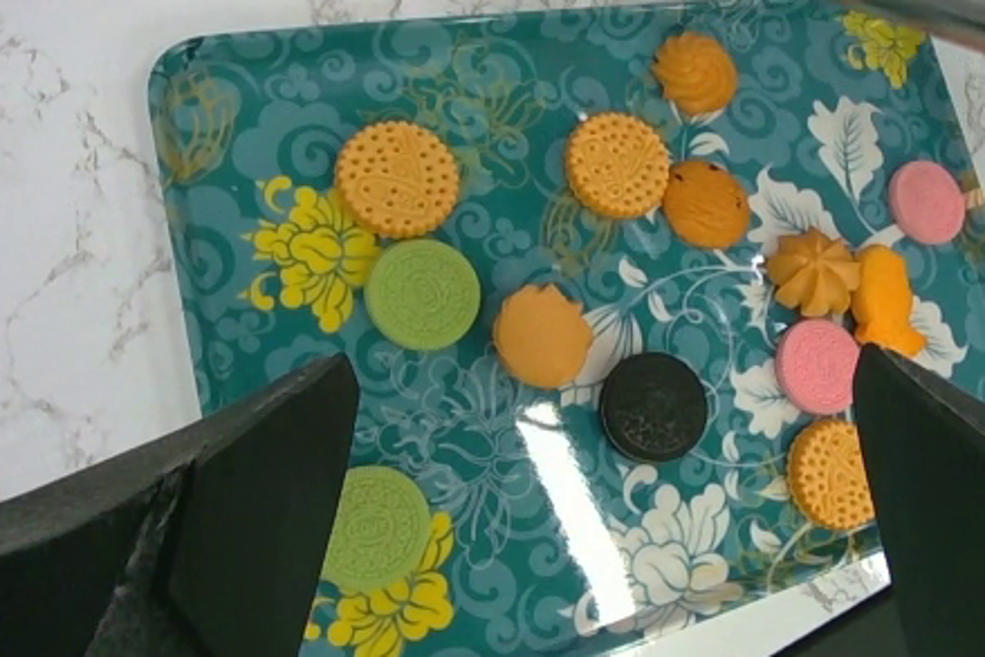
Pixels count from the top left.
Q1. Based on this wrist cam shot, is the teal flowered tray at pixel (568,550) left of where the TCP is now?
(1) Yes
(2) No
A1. (1) Yes

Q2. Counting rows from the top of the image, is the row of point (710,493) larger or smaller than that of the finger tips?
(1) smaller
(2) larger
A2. (2) larger

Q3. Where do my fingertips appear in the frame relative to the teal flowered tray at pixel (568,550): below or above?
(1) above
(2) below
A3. (1) above

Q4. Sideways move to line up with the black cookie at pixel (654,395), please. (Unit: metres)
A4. 0.020 metres to the right

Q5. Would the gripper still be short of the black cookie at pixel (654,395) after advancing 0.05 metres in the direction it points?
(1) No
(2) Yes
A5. (2) Yes

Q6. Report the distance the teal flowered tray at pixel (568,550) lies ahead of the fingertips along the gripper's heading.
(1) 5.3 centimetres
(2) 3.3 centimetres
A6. (1) 5.3 centimetres

